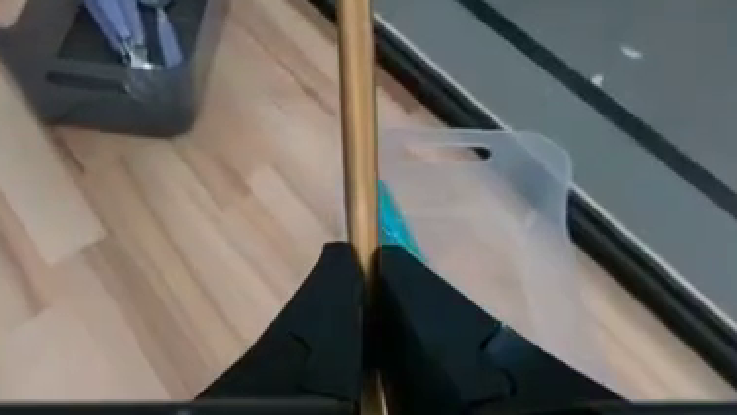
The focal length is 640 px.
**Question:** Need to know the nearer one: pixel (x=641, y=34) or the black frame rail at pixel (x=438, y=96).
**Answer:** the black frame rail at pixel (x=438, y=96)

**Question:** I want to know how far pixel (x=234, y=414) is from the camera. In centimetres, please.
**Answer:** about 3.6 centimetres

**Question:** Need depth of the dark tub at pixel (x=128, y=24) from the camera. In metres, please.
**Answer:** about 0.492 metres

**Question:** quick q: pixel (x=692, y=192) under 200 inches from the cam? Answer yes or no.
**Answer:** yes

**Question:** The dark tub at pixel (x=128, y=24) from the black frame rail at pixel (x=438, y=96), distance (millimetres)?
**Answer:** about 256 millimetres

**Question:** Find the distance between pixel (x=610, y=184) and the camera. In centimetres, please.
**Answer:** about 158.7 centimetres

